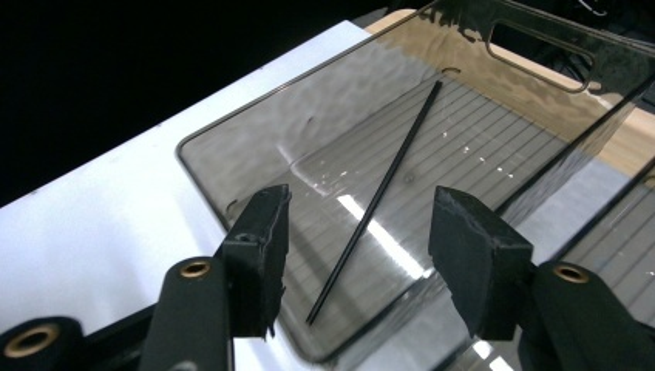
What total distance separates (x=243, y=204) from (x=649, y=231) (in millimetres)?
278

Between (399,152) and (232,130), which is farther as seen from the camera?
(399,152)

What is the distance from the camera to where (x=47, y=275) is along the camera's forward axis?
26.1cm

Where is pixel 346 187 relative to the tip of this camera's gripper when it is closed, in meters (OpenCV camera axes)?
(0.007, -0.005, 0.151)

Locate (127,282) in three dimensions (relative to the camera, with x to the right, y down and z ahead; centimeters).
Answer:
(-14.8, 7.2, 24.7)

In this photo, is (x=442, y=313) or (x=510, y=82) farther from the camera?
(x=510, y=82)

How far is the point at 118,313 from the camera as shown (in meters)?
0.234

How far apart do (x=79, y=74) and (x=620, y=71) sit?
1.821ft

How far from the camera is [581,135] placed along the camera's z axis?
0.560ft

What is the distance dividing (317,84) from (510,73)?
16.8 centimetres

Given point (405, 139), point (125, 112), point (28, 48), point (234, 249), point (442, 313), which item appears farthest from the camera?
point (125, 112)

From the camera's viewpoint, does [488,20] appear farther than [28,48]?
No

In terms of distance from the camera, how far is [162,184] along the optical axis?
29.7cm

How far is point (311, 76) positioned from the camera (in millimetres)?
240

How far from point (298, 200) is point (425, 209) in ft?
0.314

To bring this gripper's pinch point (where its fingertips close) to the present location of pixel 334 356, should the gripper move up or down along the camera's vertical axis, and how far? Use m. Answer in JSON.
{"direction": "down", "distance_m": 0.059}

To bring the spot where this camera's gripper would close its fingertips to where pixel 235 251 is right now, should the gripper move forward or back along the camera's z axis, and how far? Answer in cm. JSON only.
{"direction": "back", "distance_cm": 4.3}

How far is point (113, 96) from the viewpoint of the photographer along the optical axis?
46.7 cm

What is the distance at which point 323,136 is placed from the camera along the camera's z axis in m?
0.285

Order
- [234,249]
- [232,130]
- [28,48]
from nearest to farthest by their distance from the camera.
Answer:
[234,249] < [232,130] < [28,48]

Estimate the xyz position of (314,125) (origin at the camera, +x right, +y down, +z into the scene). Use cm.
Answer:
(-1.0, -4.8, 27.1)

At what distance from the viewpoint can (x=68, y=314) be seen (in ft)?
0.781

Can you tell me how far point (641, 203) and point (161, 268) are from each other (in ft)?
1.106

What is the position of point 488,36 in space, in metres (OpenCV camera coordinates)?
(0.135, -0.125, 0.280)

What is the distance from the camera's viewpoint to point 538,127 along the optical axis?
270 millimetres

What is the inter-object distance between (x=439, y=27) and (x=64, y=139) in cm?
48.3

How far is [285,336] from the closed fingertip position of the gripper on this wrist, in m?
0.067
